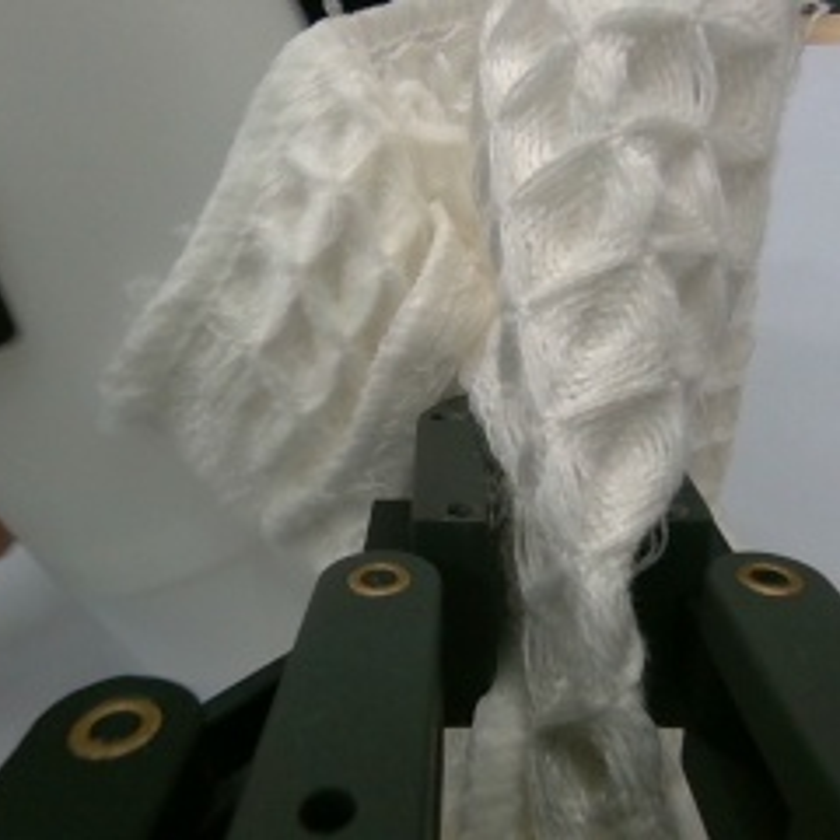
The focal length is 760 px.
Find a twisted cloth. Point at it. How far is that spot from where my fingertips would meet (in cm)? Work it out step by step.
Where the fingertips would meet: at (527, 463), depth: about 11.2 cm
Twisted cloth: at (481, 225), depth: about 9.0 cm
Ahead = object depth - fingertip depth = 9.0 - 11.2 = -2.2 cm
Right of the fingertips: about -0.7 cm
Down from the fingertips: about -2.9 cm
Total distance = sqrt(ahead^2 + right^2 + down^2) = sqrt((-2.2)^2 + (-0.7)^2 + (-2.9)^2) = 3.7 cm
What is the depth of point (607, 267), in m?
0.076
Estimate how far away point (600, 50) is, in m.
0.077
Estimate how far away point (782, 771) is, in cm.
5.6
